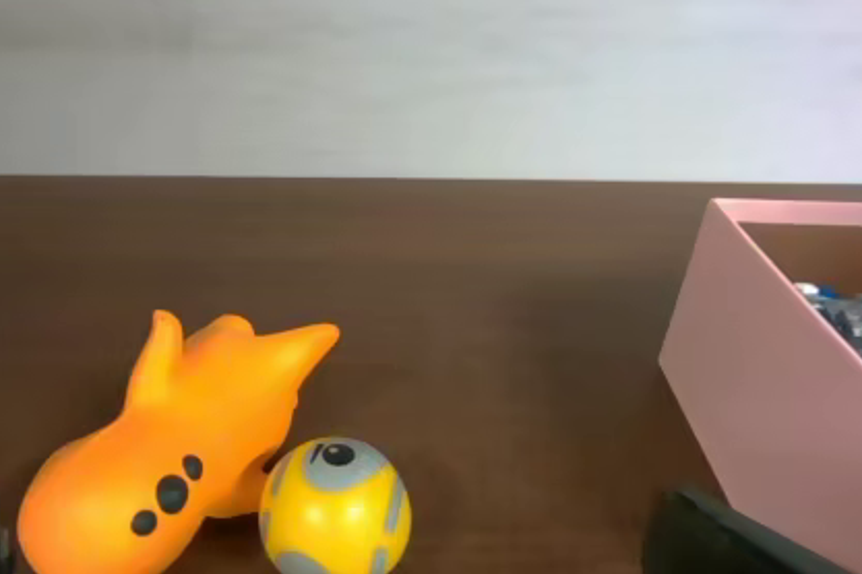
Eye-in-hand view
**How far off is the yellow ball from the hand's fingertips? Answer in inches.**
5.8 inches.

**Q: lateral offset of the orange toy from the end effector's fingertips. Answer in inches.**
Left: 2.5 inches.

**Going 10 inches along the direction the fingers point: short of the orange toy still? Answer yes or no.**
No.

